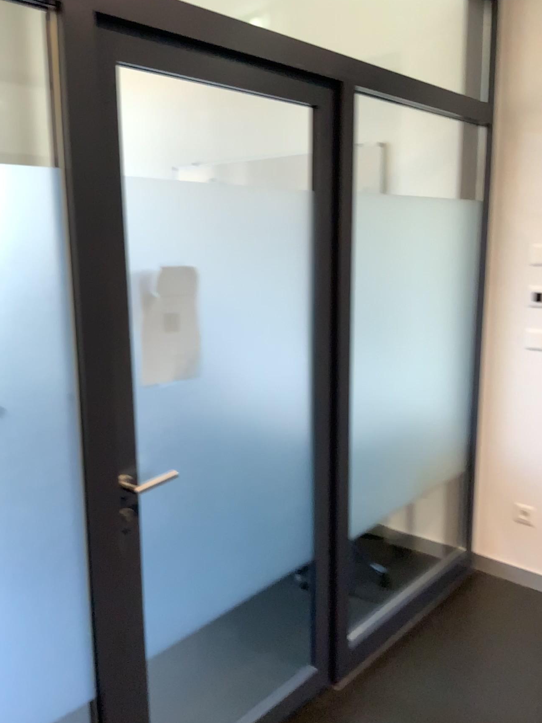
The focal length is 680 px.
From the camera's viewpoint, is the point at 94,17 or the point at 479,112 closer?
the point at 94,17

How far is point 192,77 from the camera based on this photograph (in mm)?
1640

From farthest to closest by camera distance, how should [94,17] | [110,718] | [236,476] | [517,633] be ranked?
[517,633]
[236,476]
[110,718]
[94,17]

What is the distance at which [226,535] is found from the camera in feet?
6.51

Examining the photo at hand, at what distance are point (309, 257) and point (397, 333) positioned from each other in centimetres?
59

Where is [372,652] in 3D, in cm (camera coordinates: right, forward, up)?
(39, 258, -111)

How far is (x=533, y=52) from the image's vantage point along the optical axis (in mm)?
2794

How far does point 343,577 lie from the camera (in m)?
2.36

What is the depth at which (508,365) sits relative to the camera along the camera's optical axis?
304 centimetres

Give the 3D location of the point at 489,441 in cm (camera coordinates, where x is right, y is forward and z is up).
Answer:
(101, 315, -37)

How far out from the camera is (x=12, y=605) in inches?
56.0

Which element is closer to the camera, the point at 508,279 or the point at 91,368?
the point at 91,368

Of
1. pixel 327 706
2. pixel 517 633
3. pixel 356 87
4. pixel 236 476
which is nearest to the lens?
pixel 236 476

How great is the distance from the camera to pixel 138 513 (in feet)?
5.56

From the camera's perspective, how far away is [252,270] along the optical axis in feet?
6.14

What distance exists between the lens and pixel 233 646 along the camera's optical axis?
8.80 feet

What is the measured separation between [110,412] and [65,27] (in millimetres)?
815

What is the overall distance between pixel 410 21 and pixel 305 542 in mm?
2359

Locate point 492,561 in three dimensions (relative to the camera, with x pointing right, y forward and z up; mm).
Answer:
(1065, 3267, -961)

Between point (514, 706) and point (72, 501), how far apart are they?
174 centimetres

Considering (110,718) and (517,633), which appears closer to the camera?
(110,718)

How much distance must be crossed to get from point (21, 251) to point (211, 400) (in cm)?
66

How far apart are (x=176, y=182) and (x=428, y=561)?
7.38 feet
